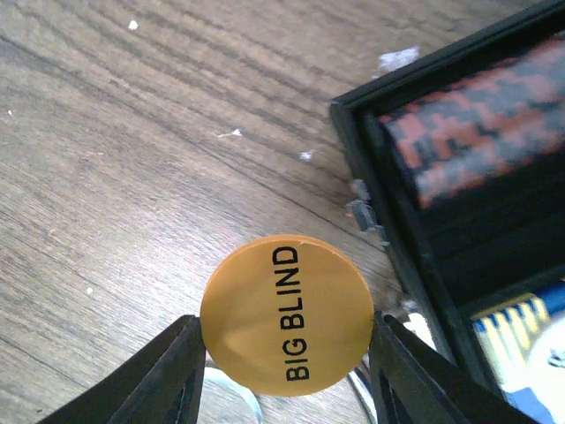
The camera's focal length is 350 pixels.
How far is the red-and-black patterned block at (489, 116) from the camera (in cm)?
12.1
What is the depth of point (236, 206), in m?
0.164
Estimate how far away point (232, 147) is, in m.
0.161
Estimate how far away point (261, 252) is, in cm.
8.8
